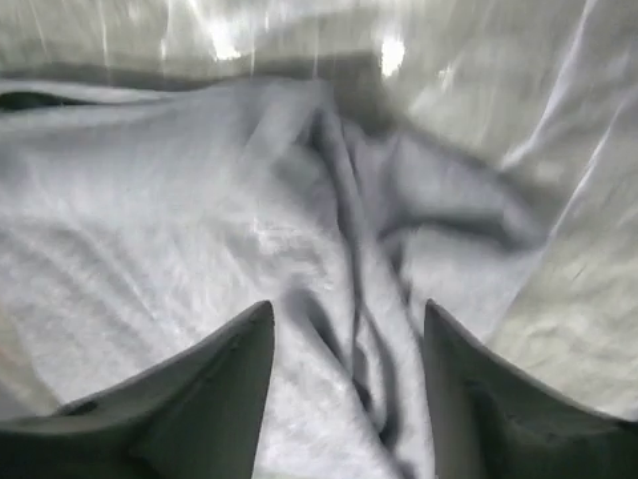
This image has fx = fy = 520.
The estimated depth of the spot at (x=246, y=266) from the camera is 20.3 cm.
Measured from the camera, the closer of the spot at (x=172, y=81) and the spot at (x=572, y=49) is the spot at (x=572, y=49).
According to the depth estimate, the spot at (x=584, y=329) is 21.3 cm from the camera.
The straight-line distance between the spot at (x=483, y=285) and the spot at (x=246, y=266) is 9.1 cm.
